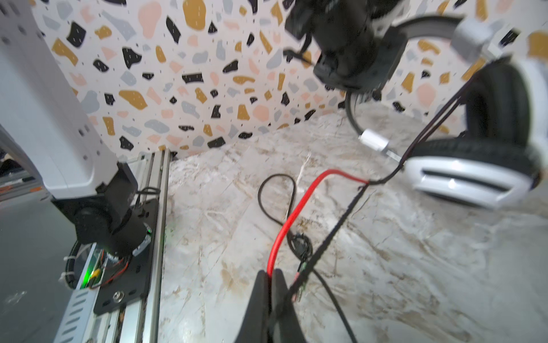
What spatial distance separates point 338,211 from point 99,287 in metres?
0.410

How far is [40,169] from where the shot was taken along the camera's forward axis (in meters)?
0.216

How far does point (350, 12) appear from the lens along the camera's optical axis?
0.576 ft

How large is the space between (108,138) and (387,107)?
849 millimetres

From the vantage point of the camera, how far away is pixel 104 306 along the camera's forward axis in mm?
274

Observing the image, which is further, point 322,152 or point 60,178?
point 322,152

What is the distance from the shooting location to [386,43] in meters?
0.233

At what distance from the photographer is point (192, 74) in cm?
52.4

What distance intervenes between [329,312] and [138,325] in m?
0.256

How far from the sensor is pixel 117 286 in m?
0.292

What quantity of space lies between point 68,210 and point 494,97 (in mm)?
499

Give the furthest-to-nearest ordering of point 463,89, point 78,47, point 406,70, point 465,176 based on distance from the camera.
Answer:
point 406,70 > point 78,47 > point 463,89 > point 465,176

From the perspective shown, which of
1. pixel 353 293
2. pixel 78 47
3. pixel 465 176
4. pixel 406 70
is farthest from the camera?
pixel 406 70

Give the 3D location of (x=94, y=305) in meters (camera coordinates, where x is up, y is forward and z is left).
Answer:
(-0.187, 0.282, 0.258)

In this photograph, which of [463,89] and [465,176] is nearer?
[465,176]

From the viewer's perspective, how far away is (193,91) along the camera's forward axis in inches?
21.50

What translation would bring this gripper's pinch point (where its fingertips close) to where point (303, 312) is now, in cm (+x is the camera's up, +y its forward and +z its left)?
(-12.4, 15.7, -4.6)

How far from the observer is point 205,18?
0.474 metres

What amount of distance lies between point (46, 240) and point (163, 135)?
32.4 centimetres

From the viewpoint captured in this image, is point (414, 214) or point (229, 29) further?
point (229, 29)

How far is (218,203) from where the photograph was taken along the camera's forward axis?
0.407m

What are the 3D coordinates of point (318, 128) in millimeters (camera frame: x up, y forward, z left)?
(116, 588, -150)

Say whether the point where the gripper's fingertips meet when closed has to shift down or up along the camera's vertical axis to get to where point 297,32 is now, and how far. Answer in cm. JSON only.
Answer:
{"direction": "up", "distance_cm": 17.4}

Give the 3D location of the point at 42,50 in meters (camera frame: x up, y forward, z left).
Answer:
(0.109, 0.188, 0.221)

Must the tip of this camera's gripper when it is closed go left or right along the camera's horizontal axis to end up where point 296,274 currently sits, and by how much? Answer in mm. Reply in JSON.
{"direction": "right", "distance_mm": 41}

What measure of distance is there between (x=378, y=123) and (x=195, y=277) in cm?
59.1

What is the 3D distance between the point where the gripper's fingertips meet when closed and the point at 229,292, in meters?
0.224
